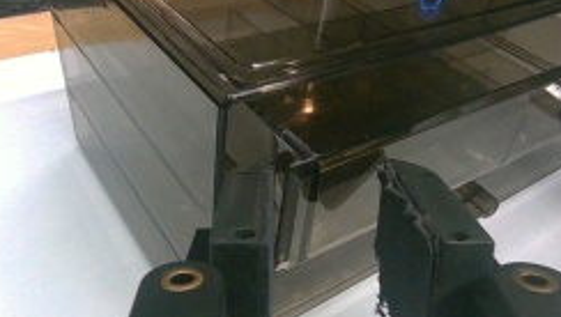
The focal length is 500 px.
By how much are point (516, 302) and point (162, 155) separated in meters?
0.090

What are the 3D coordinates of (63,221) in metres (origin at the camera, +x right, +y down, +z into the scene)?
(-0.089, 0.026, 0.203)

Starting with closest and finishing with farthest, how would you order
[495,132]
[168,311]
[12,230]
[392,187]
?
[168,311] → [392,187] → [495,132] → [12,230]

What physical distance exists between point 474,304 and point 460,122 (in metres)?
0.055

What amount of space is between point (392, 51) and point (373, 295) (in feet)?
0.373

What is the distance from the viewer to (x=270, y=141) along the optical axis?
3.58 inches

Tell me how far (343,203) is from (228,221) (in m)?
0.029

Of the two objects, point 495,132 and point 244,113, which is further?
point 495,132

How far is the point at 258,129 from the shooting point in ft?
0.297

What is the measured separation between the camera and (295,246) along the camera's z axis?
9.5cm

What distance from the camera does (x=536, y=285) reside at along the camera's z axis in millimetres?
68

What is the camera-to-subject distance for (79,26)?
16.6cm

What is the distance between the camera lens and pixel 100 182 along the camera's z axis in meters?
0.220

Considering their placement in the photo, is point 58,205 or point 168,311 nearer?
point 168,311

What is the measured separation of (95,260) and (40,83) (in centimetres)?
13.2

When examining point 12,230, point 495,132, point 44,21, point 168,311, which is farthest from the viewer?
point 44,21

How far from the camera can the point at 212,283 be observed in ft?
0.221

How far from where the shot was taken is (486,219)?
23.2 centimetres

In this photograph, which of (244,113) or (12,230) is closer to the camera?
(244,113)

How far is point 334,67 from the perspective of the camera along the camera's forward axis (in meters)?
0.098

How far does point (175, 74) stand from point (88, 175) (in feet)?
0.474

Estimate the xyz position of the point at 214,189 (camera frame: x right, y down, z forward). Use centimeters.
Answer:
(-1.3, 0.6, 9.9)

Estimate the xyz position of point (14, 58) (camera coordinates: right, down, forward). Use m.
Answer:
(-0.153, -0.057, 0.291)
